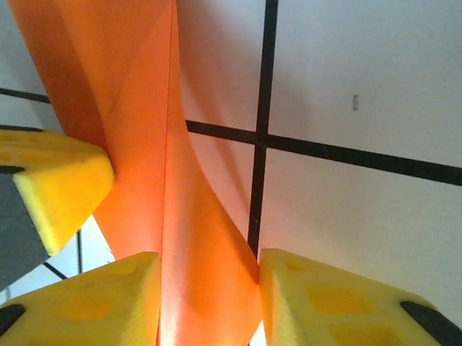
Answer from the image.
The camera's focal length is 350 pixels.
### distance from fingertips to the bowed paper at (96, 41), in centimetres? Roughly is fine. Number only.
10

